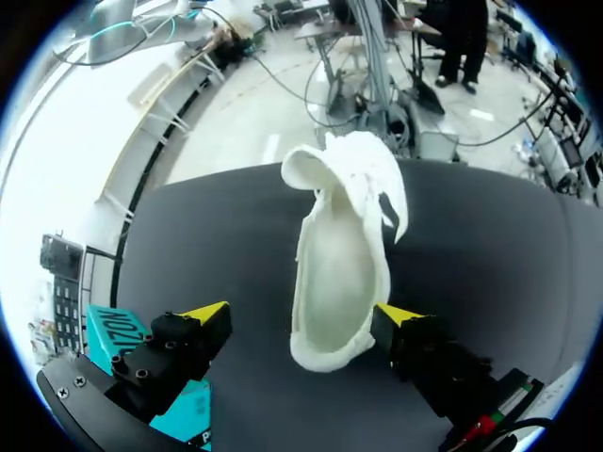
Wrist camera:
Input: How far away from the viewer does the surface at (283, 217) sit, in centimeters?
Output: 30.4
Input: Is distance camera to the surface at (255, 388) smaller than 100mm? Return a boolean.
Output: false
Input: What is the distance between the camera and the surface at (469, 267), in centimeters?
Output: 18.7
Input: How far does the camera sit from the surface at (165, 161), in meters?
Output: 2.214
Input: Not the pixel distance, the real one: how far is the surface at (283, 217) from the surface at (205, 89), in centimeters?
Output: 405.1
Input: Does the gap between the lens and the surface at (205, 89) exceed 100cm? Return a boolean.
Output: true
